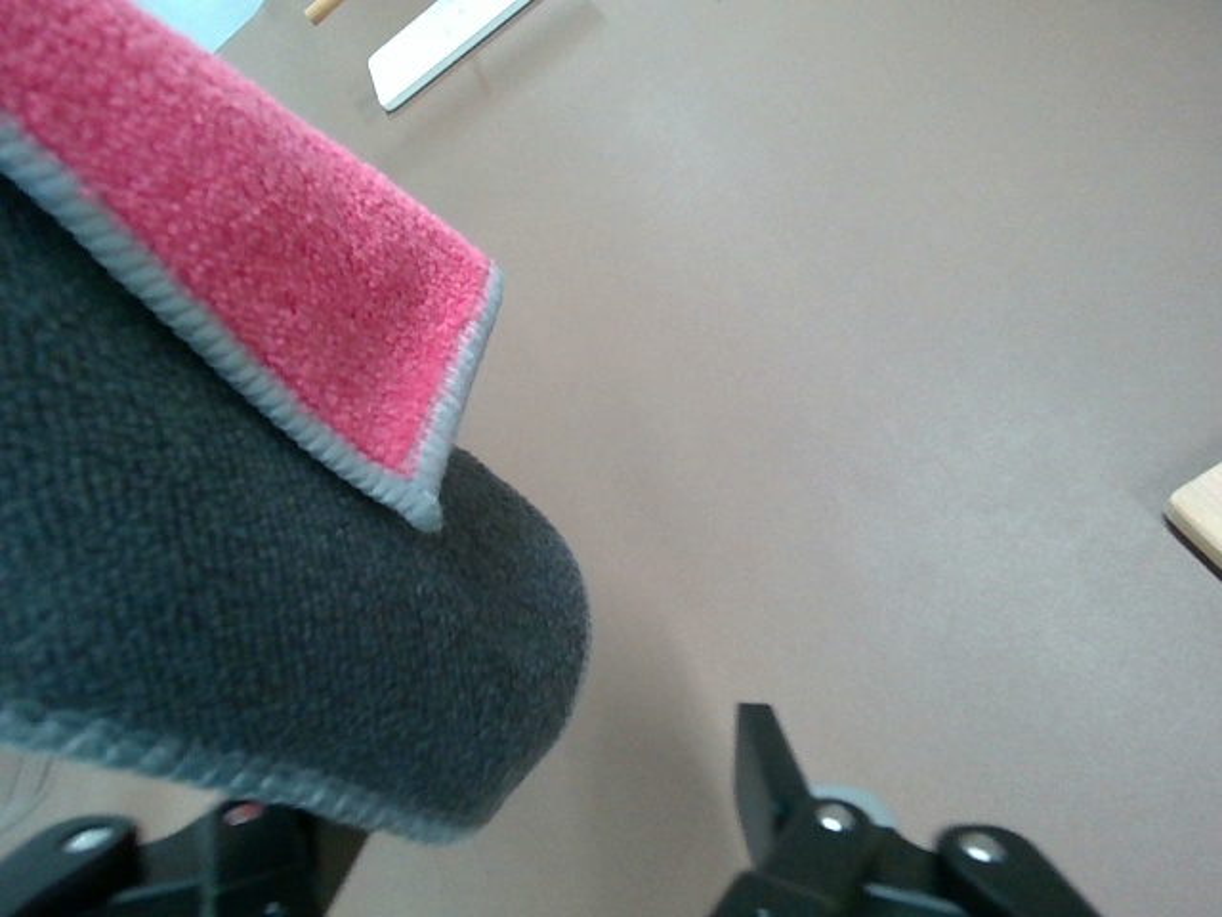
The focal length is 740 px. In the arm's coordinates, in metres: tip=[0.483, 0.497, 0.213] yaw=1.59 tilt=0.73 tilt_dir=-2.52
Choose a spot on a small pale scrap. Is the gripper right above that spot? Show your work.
Small pale scrap: at (1194, 511)
Where the gripper would land: (567, 730)
Gap right in the picture ~ 0.175 m
Gap up in the picture ~ 0.091 m
Picture right, in the arm's axes = (cos(yaw), sin(yaw)) = (cos(1.59), sin(1.59)) = (-0.019, 1.000)
Picture up, in the arm's axes = (-sin(yaw), cos(yaw)) = (-1.000, -0.019)
Move = gap right * picture right + gap up * picture up = 0.175 * (-0.019, 1.000) + 0.091 * (-1.000, -0.019) = (-0.094, 0.173) m
New position = tip + move = (0.483, 0.497) + (-0.094, 0.173) = (0.389, 0.670) m
Length of the move = sqrt((-0.094)**2 + 0.173**2) = 0.197 m
Lined up (within 0.02 m)? 0.197 >= 0.02, so no
